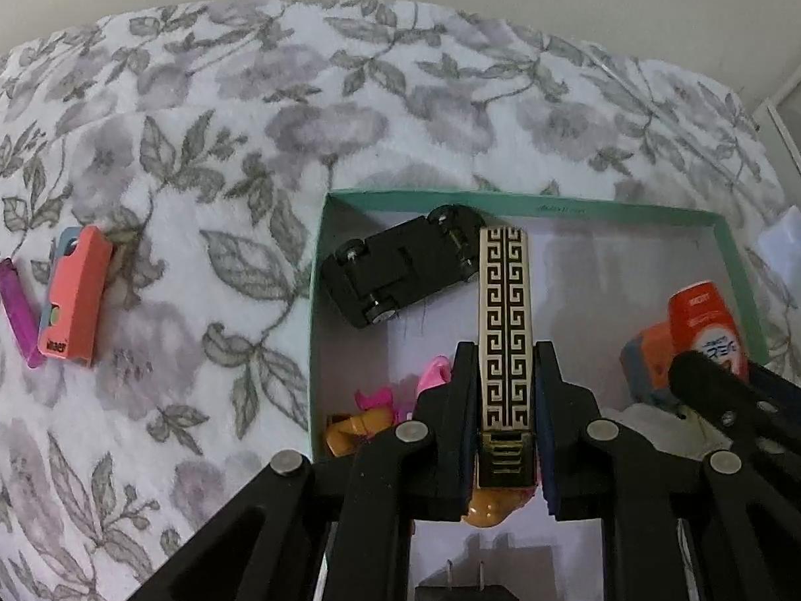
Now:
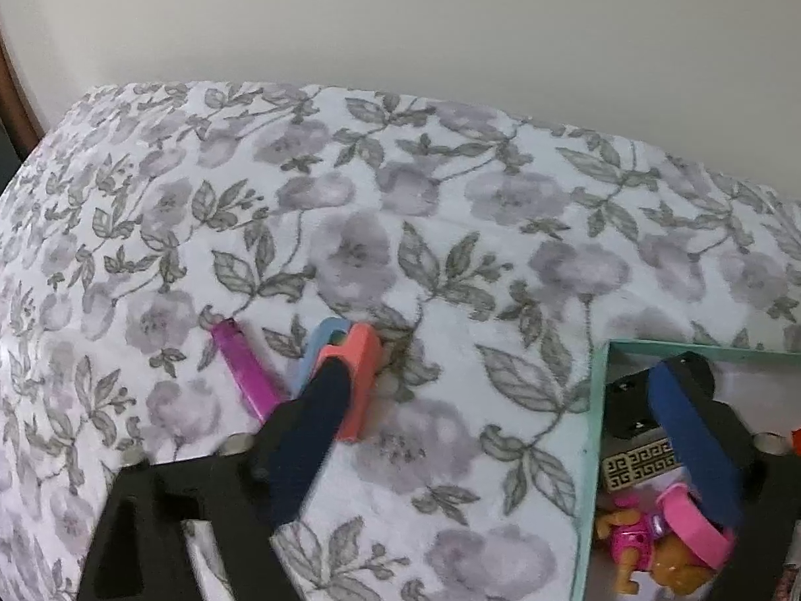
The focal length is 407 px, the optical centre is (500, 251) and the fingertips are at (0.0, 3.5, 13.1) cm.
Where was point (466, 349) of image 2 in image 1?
[191, 238]
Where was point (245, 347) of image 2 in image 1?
[17, 284]
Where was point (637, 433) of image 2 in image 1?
[377, 317]
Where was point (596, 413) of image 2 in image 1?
[311, 293]
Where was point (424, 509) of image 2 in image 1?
[159, 437]
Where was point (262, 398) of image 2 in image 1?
[26, 334]
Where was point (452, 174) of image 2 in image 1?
[207, 63]
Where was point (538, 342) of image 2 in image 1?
[267, 217]
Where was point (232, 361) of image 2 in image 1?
[7, 302]
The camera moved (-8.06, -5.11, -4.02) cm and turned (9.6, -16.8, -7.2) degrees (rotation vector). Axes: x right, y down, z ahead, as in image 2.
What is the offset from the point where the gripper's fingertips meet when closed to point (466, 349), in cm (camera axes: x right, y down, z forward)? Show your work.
Same point in image 1: (191, 238)
Lens distortion: too large to triangulate
Depth: about 23.5 cm
Right of the camera = (x - centre x) * depth / focal length = (466 - 500) * 23.5 / 407 = -2.0 cm
Down from the camera = (y - centre y) * depth / focal length = (349 - 251) * 23.5 / 407 = 5.7 cm
From the fingertips = (right, down, depth) - fingertips = (-2.0, 5.7, 23.5) - (0.0, 3.5, 13.1) = (-2.0, 2.2, 10.4) cm
If I closed now, would that point be between the fingertips? no
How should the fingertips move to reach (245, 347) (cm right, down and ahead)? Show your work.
Same point in image 1: (17, 284)
Lens distortion: too large to triangulate
Depth: about 20.9 cm
Right of the camera: about -15.6 cm
Down from the camera: about 5.9 cm
From the fingertips = (right, down, depth) - fingertips = (-15.6, 5.9, 20.9) - (0.0, 3.5, 13.1) = (-15.6, 2.4, 7.8) cm
If I closed now, would that point be between the fingertips? no
